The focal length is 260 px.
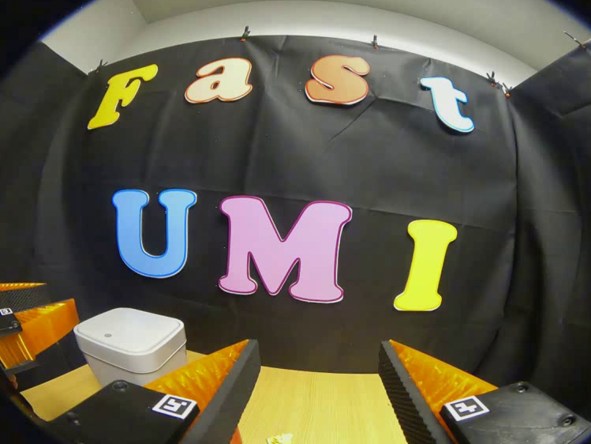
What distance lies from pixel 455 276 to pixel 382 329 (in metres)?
0.280

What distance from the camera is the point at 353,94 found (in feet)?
2.232

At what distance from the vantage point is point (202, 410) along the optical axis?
0.064 metres

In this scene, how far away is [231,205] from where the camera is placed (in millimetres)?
675

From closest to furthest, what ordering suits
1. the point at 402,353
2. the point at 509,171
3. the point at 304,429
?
the point at 402,353, the point at 304,429, the point at 509,171

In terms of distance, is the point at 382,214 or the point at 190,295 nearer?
the point at 382,214

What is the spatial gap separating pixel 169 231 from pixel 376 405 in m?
0.816

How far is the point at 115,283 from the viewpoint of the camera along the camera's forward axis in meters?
0.667

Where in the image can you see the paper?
[279, 441]

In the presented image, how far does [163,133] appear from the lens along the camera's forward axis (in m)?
0.711

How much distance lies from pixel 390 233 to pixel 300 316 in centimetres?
36.1

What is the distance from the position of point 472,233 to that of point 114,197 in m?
1.111

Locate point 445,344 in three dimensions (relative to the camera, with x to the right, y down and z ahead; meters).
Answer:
(0.475, 0.436, 0.611)

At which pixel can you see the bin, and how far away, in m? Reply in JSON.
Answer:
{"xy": [130, 344], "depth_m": 0.318}

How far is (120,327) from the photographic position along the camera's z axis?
1.205 ft

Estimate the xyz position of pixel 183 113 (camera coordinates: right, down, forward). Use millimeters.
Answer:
(-375, -414, 712)

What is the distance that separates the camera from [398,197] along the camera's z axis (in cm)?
62.7

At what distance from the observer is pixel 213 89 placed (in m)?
0.711

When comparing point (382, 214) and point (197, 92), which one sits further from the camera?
point (197, 92)
